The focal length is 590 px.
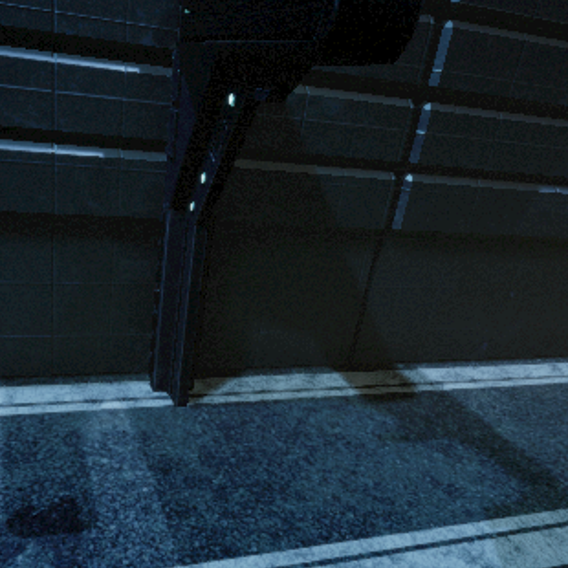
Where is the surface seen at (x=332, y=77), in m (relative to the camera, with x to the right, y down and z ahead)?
(0.53, -2.47, 7.83)

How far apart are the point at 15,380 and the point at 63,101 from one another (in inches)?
143

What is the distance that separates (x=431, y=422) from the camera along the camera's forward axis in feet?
27.8

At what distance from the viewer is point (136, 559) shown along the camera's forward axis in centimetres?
494

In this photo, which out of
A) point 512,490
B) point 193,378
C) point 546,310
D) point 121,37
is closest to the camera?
point 121,37

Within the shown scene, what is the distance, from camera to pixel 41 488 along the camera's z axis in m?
5.59

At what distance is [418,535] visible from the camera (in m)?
6.04

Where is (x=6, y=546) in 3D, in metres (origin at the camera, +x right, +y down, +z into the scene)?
(-2.51, 2.38, 4.77)

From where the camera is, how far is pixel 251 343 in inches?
348

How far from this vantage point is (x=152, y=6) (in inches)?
261

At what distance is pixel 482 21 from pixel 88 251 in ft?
19.5

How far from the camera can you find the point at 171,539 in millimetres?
5271

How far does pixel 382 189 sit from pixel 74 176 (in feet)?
13.6

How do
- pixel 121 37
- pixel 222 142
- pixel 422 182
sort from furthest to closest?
pixel 422 182
pixel 121 37
pixel 222 142

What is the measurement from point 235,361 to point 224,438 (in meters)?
1.89

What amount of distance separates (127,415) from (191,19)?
4.55m

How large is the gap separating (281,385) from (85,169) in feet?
13.5

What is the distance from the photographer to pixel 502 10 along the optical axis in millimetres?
8430

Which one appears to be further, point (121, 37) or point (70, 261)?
point (70, 261)

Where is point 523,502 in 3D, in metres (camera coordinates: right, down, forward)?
(2.78, 2.61, 6.98)

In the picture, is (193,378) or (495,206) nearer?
(193,378)

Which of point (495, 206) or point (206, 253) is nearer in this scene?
point (206, 253)

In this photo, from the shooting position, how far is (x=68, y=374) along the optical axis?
26.0ft
